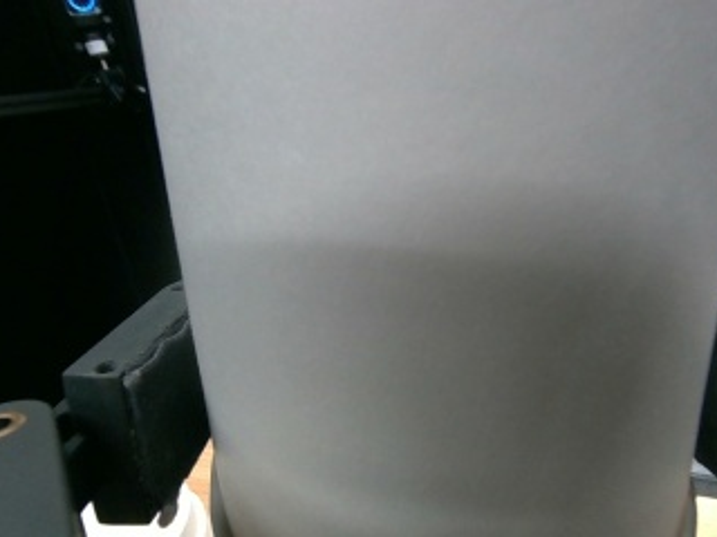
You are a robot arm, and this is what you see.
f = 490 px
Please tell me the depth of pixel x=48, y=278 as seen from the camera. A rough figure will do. 118 centimetres
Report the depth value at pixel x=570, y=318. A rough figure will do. 5 centimetres
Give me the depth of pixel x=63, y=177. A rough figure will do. 119 centimetres
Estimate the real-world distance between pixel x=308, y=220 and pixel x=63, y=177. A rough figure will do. 135 centimetres
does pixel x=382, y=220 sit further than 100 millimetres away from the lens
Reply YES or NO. NO
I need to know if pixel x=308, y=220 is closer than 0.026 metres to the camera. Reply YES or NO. NO
